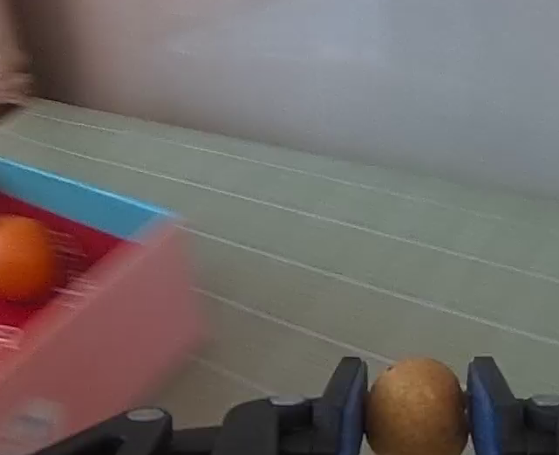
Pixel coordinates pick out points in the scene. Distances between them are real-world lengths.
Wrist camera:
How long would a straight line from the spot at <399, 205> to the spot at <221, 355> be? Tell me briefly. I get 124 mm.
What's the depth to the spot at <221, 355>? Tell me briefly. The spot at <221, 355> sits about 259 mm away.
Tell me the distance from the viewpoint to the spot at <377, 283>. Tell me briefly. Estimated at 279 mm.
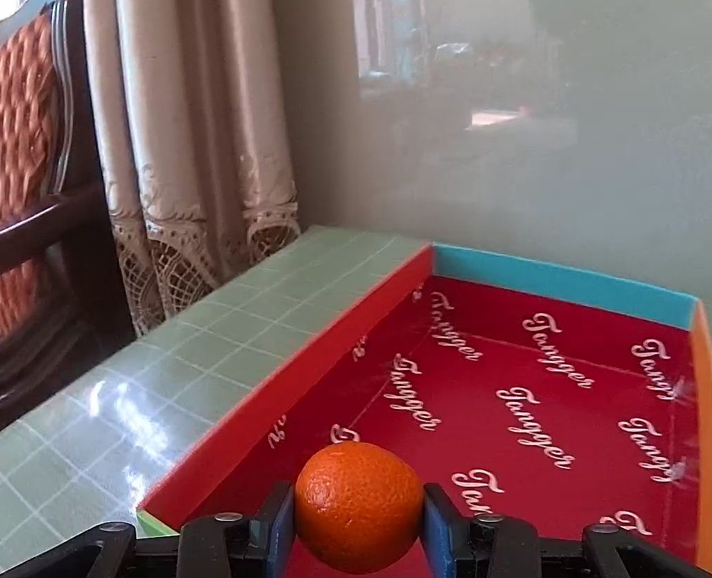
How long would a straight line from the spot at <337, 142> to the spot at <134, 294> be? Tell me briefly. I get 283 mm.
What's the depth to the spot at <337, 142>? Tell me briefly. The spot at <337, 142> sits about 557 mm away.
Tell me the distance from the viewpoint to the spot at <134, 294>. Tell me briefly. Estimated at 555 mm.
